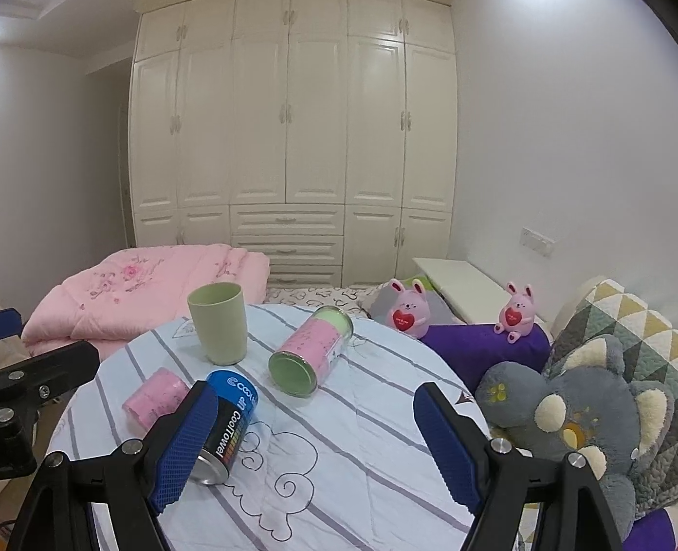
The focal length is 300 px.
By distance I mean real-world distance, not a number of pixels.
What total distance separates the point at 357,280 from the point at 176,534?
2.058 metres

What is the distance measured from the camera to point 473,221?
176.4 centimetres

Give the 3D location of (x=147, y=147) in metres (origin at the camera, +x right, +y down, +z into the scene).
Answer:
(-1.342, -0.973, 1.708)

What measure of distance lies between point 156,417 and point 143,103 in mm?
2319

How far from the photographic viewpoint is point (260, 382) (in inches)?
14.10

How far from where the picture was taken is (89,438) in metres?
0.213

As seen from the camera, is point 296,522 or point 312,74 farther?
point 312,74

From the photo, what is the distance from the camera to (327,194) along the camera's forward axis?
1966mm

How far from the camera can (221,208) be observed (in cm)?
192.6

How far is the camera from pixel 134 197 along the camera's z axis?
181.6 cm

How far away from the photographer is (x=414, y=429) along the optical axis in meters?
0.296

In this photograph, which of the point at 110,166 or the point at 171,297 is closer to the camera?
the point at 171,297

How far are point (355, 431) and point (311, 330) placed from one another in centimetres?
13.8

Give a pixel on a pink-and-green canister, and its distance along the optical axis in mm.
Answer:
(311, 357), 332 mm

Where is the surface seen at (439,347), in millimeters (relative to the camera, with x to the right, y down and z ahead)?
(259, 179, 724)

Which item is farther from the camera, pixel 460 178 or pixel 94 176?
pixel 94 176

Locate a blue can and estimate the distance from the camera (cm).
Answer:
(226, 425), 22.8 cm

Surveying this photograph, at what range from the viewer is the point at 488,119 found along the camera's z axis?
1.442 meters

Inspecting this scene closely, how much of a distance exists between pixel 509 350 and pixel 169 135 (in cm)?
226.3
